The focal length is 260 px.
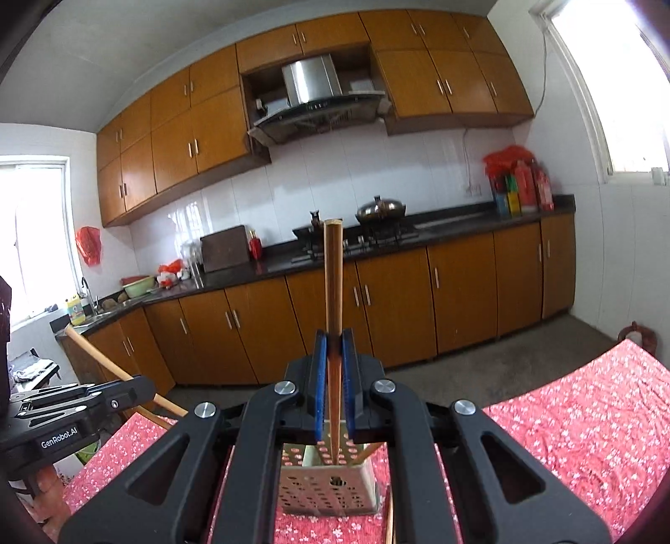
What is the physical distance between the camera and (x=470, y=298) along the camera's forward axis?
1.331 metres

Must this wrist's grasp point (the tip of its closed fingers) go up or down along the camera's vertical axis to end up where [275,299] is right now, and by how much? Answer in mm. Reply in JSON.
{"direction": "down", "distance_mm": 116}

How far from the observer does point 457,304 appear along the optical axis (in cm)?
134.6

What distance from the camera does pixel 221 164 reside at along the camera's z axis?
145.2 centimetres

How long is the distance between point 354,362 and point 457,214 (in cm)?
195.3

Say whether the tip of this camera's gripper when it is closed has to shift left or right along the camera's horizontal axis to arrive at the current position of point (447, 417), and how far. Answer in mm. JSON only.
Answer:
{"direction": "right", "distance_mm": 34}

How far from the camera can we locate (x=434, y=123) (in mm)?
1482

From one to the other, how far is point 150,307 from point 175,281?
0.420 m

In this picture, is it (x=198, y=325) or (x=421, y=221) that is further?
(x=421, y=221)

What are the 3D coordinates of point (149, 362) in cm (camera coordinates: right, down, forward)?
(-132.7, 64.8, 142.6)

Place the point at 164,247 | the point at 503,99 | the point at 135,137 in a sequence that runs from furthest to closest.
the point at 164,247 > the point at 135,137 > the point at 503,99

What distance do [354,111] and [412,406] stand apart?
1714 millimetres

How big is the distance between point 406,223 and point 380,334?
85.0 centimetres

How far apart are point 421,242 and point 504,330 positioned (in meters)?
0.834

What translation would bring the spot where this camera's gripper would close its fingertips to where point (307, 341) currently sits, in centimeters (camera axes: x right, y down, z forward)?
(-15.8, 36.1, 131.6)

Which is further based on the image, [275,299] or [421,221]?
[421,221]

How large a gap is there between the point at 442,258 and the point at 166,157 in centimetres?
195.2

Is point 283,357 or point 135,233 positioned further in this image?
point 135,233

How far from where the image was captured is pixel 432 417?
0.222 feet

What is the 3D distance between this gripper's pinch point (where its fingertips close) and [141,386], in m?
0.143

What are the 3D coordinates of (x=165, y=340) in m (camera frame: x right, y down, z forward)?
(-1.226, 0.494, 1.543)

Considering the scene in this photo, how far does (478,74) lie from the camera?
1.179 meters

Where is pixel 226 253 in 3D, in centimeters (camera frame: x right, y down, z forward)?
(-83.5, -14.2, 188.4)

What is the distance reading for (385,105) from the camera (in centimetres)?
136.0

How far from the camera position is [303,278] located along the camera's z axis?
1362 mm

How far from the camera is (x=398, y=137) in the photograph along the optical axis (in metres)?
1.683

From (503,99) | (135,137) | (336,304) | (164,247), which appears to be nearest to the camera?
(336,304)
